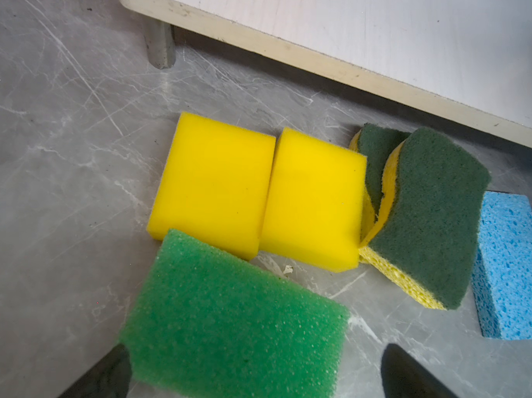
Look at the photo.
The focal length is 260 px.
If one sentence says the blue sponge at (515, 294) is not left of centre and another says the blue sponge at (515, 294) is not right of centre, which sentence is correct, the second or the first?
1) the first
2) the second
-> 1
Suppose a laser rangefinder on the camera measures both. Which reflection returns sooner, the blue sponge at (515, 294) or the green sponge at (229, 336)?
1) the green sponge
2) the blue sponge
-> 1
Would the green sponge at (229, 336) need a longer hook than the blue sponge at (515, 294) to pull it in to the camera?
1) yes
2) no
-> 2
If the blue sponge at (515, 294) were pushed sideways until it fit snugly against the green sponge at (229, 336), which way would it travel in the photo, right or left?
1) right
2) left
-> 2
